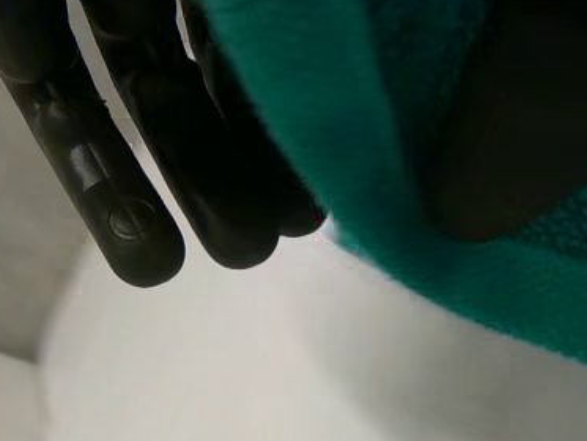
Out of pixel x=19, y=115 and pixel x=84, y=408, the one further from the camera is pixel x=19, y=115.
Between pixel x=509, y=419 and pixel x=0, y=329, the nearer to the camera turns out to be pixel x=509, y=419.
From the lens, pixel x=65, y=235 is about 27.2 inches away.
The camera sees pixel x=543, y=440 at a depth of 7.2 inches.
